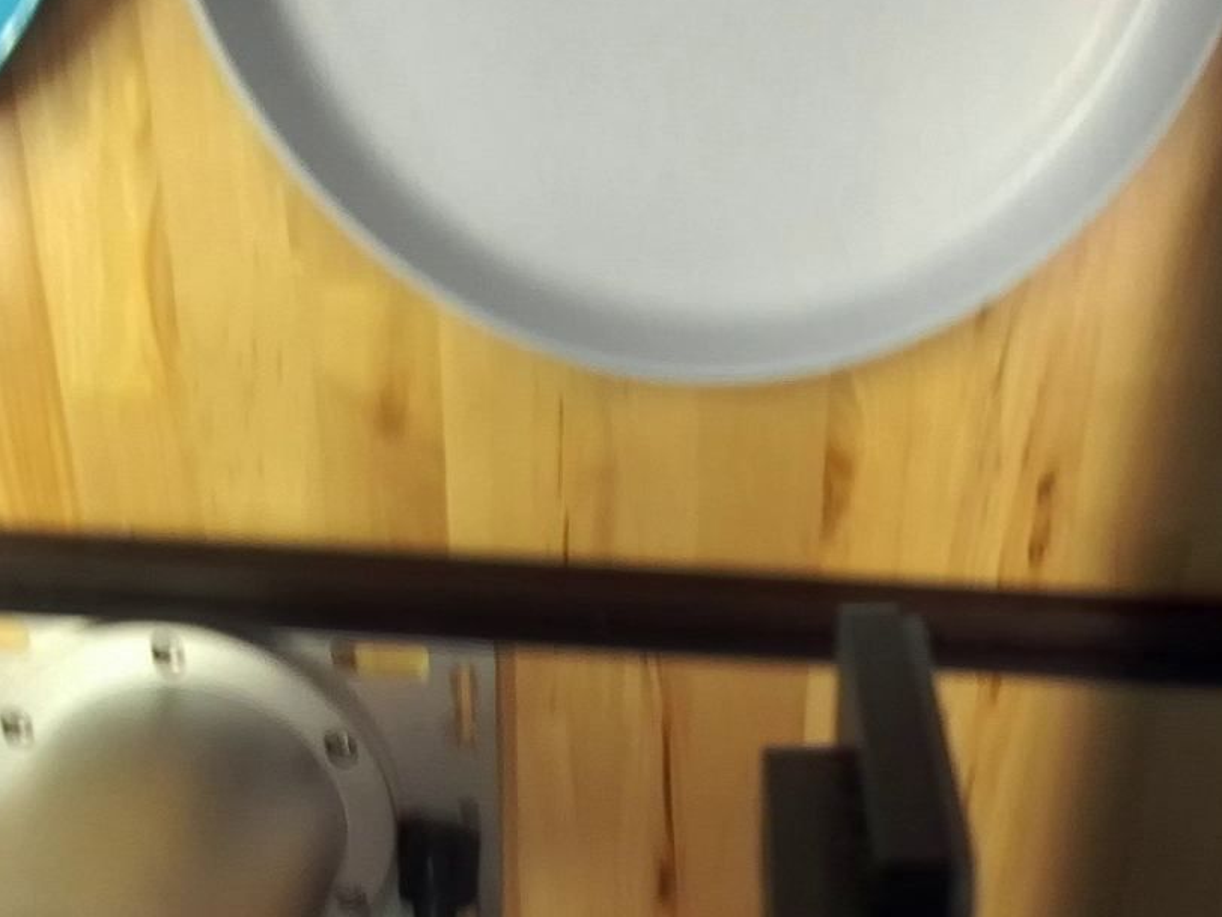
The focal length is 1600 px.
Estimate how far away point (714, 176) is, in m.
0.403
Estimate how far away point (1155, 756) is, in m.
0.487
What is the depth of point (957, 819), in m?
0.114
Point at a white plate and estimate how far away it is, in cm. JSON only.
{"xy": [720, 127], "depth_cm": 39.8}
